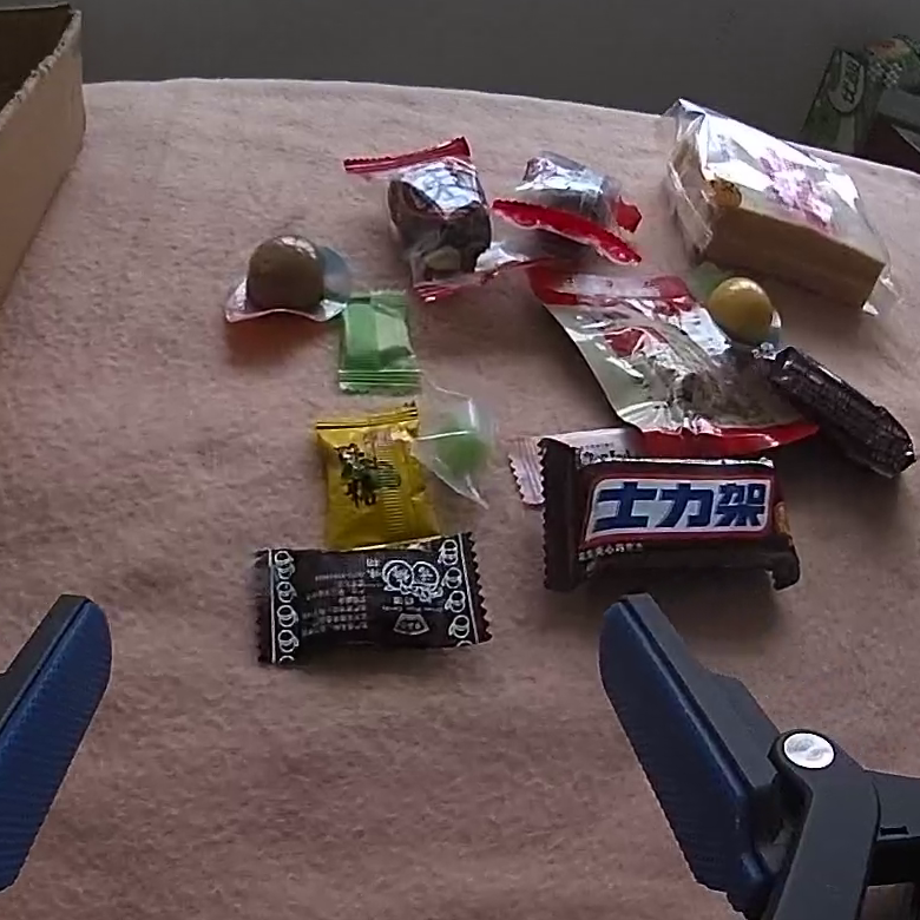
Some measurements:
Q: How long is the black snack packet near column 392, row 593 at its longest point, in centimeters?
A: About 5.0 cm.
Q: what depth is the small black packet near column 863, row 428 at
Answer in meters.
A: I'd estimate 0.191 m.
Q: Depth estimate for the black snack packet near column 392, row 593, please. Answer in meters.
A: The black snack packet near column 392, row 593 sits about 0.154 m away.
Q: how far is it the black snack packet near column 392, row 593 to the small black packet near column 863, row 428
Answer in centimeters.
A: Around 16.2 cm.
